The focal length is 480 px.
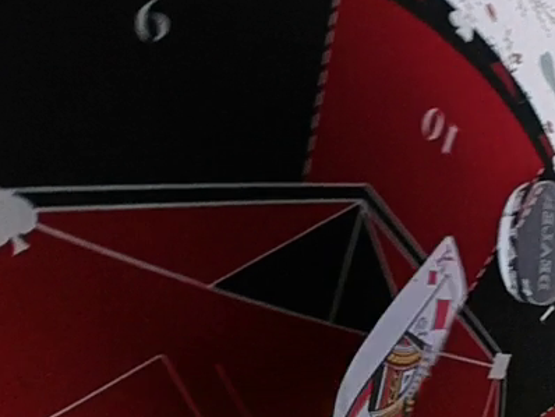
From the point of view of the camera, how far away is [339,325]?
0.501 feet

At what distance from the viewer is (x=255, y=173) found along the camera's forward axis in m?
0.14

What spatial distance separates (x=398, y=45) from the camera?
0.550 feet

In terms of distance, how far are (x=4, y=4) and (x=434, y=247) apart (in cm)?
16.5

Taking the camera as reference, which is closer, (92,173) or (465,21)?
(92,173)

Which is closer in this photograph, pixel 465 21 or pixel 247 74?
pixel 247 74

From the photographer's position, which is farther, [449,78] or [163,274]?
[449,78]

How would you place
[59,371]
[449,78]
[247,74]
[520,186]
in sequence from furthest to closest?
[520,186] > [449,78] > [247,74] > [59,371]

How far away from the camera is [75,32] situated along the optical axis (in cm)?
11.7

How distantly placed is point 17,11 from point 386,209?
0.13m

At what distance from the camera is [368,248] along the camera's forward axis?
0.16 m

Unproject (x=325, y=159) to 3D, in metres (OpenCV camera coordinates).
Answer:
(0.015, -0.016, 0.152)

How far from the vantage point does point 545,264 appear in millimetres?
196

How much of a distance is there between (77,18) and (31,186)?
4.7cm

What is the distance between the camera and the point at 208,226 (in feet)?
0.44

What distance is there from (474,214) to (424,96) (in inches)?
2.10

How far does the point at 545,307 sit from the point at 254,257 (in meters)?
0.16

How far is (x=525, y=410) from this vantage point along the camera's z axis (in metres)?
0.20

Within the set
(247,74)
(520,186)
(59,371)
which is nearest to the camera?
(59,371)

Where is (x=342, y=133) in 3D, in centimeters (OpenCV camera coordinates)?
(2.1, -2.5, 15.5)

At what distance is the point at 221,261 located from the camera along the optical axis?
0.14 m

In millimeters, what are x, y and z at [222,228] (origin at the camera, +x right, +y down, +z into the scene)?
(-16, 6, 136)
